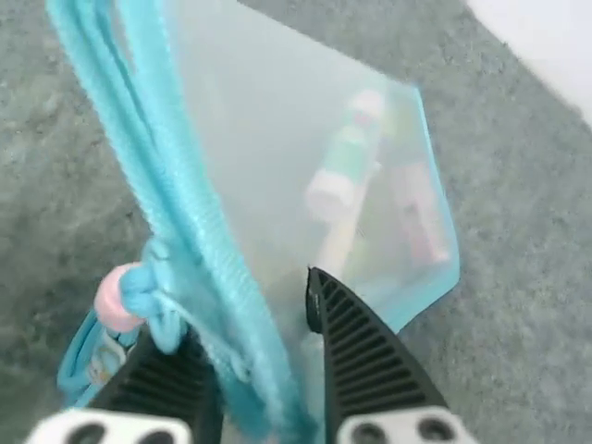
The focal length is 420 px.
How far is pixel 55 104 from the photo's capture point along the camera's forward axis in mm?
230

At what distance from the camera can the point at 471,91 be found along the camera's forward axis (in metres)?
0.319

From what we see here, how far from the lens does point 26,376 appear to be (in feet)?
0.608

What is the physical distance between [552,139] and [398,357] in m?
0.301

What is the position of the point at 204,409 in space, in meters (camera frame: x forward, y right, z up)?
(0.085, -0.020, -0.038)

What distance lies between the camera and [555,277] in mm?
281

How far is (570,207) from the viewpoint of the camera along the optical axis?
1.002 feet

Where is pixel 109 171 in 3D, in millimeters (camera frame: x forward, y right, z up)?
(224, -104, 27)

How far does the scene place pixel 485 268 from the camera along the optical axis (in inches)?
10.59

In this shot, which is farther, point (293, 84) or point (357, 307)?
point (293, 84)

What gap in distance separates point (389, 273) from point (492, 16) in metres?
0.256

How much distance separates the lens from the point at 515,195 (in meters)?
0.296

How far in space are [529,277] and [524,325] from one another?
1.31 inches

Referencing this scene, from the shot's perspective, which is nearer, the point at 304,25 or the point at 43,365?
the point at 43,365

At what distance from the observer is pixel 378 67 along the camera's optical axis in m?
0.303

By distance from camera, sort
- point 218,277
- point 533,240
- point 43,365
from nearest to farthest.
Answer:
point 218,277, point 43,365, point 533,240

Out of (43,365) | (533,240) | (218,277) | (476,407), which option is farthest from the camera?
(533,240)

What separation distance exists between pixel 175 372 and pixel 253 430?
0.029m

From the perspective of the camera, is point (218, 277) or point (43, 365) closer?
point (218, 277)

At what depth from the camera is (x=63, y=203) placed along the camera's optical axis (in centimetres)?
21.3

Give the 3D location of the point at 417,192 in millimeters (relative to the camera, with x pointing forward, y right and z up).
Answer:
(258, 70, 18)

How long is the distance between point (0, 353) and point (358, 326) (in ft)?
0.564

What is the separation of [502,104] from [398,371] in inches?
11.59
